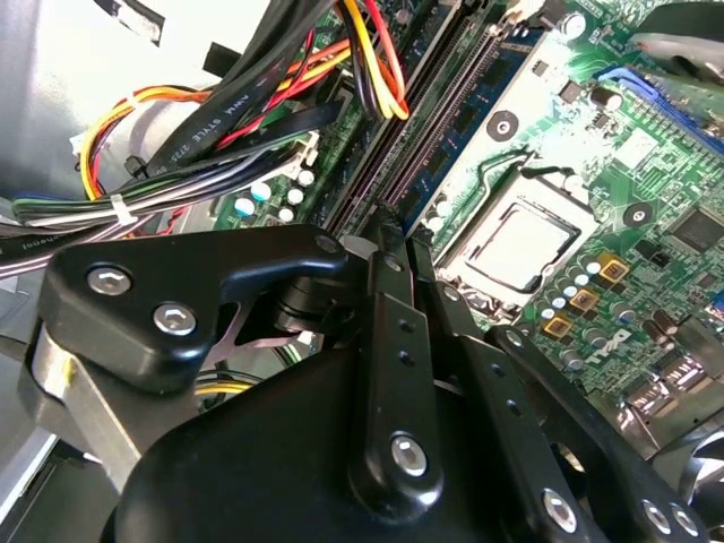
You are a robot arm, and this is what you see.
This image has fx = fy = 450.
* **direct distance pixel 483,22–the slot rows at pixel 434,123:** 1.4 inches.
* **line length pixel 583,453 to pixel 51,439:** 5.4 inches.
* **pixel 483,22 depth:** 5.7 inches.
